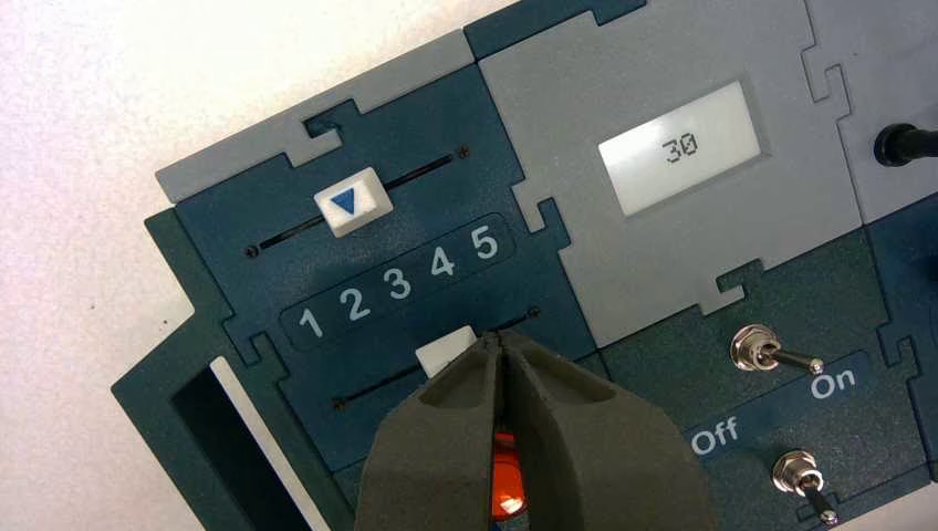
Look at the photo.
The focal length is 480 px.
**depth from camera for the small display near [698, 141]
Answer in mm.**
Roughly 151 millimetres.

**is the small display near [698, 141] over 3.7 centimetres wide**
No.

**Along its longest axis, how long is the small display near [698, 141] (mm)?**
Roughly 49 millimetres.

